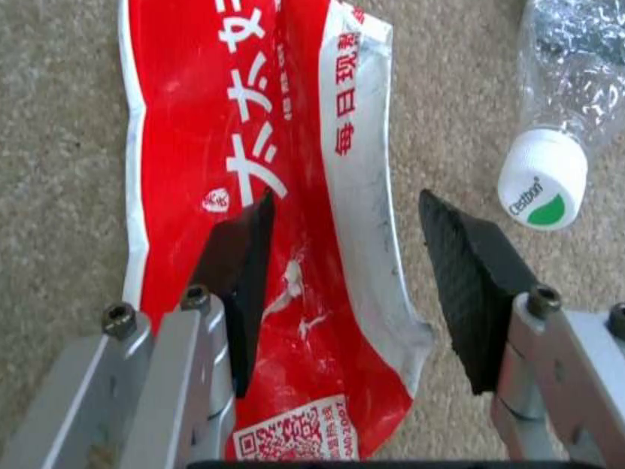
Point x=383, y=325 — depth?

13.1 cm.

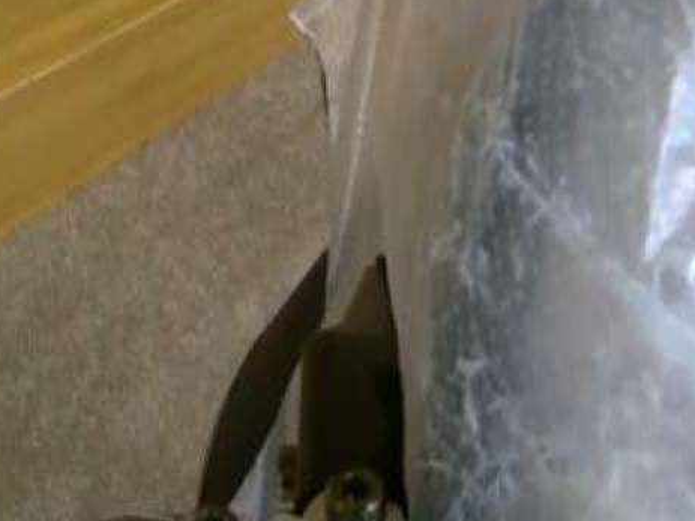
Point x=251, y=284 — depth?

48.2 cm.

